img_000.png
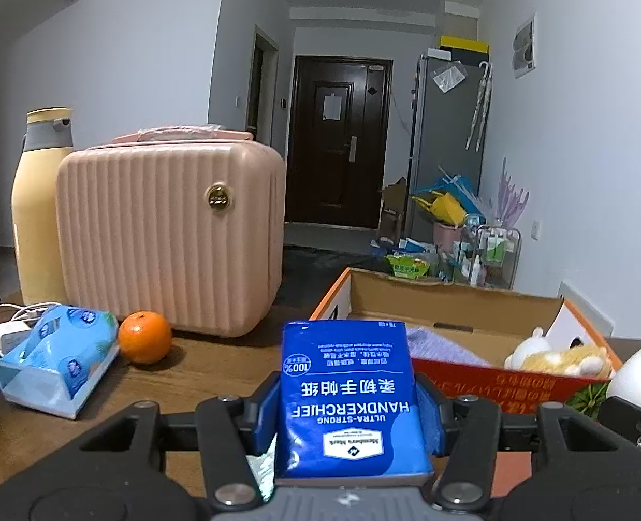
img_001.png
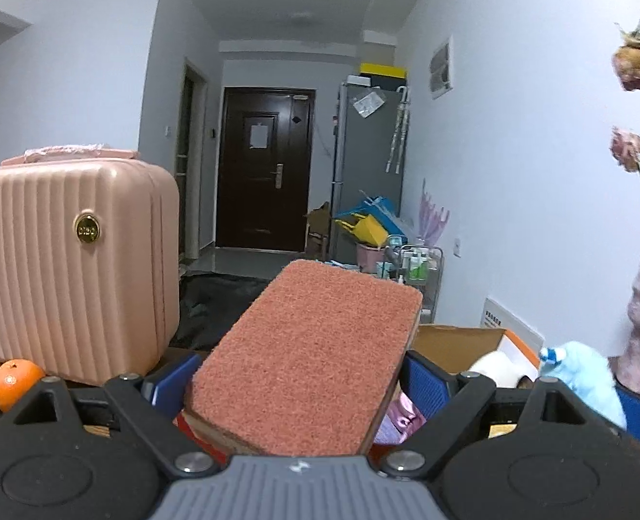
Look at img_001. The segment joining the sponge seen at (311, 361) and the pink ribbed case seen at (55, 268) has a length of 288 mm.
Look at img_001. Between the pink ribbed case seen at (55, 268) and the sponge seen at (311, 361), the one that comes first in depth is the sponge.
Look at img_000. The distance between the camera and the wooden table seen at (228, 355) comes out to 442 mm.
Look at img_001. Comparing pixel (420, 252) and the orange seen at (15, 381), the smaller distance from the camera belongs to the orange seen at (15, 381).
